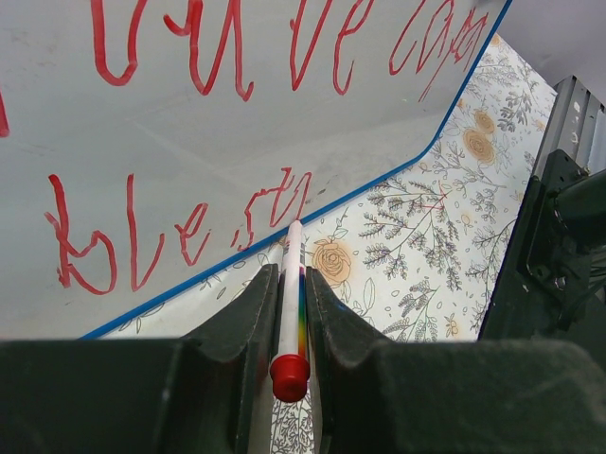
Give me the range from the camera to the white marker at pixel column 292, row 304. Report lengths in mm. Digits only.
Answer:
116
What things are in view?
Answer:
Whiteboard, marker, black gripper, patterned cloth, dark object at right
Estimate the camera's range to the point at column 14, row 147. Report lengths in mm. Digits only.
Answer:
87
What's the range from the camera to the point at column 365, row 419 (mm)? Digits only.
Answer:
45
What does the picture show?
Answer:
A black gripper holds a white marker with a red end against a blue-edged whiteboard covered in red handwriting, on a floral-patterned surface.
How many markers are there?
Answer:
One
